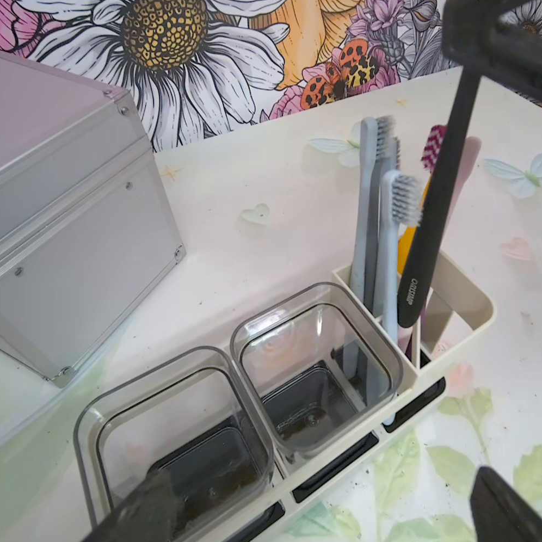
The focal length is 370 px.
[request] How big is the gap between the gripper tips and the black toothbrush @ x=430, y=207? Report lengths in cm. Round it.
[reply] 11cm
